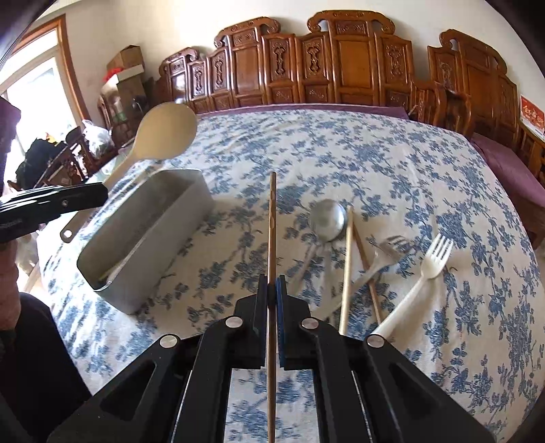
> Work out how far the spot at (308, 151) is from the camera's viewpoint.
14.5 in.
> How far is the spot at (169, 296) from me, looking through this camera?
7.8 in.
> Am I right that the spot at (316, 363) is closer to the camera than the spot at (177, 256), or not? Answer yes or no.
Yes.
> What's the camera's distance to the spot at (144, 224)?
11.8 in.
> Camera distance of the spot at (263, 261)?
8.4 in.
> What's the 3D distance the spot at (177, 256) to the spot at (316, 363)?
8.7 in.
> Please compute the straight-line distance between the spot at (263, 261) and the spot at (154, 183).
9.3 in.
